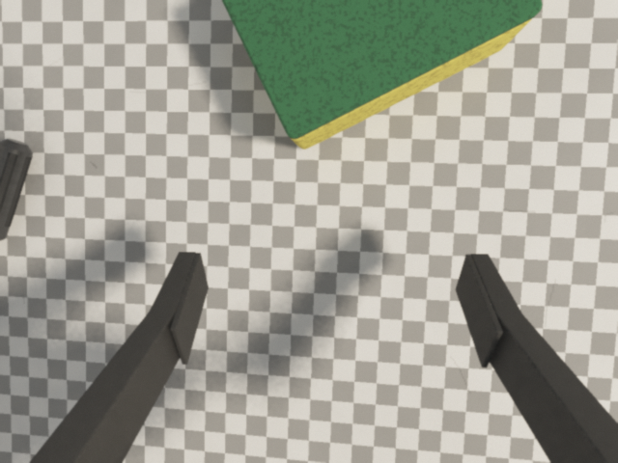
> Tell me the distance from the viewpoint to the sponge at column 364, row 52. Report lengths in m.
0.151
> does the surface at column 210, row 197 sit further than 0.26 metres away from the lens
No.
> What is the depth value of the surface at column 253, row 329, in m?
0.205
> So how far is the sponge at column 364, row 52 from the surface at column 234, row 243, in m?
0.103
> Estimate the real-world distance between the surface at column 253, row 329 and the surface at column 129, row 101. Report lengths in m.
0.124
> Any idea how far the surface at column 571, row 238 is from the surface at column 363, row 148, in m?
0.100
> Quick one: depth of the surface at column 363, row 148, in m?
0.193
